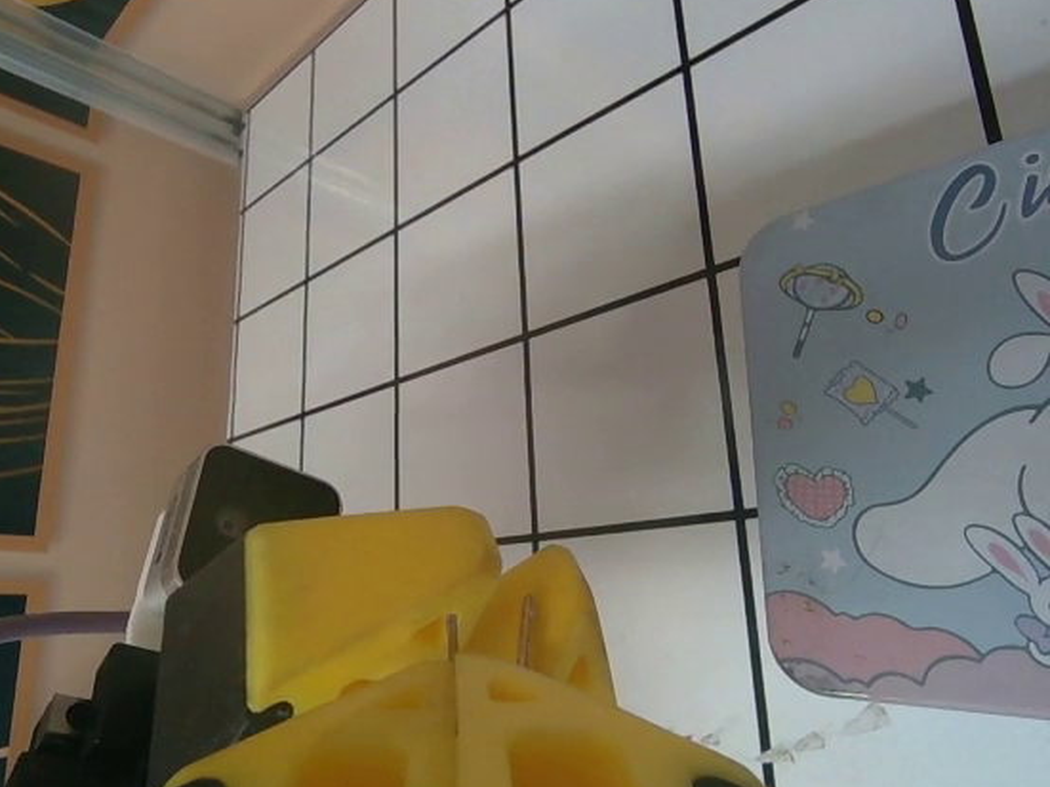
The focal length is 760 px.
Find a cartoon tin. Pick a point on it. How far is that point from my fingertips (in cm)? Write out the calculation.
Where the fingertips would meet: at (456, 699), depth ≈ 9.3 cm
Cartoon tin: at (898, 452), depth ≈ 18.0 cm
Ahead = object depth − fingertip depth = 18.0 − 9.3 = 8.7 cm
Right of the fingertips ≈ 10.9 cm
Down from the fingertips ≈ -2.7 cm
Distance = √(ahead² + right² + down²) = √(8.7² + 10.9² + (-2.7)²) = 14.2 cm
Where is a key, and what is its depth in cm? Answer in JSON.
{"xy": [454, 635], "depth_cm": 10.3}
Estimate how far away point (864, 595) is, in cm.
18.1
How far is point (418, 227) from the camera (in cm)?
45.7
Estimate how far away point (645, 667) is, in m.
0.302
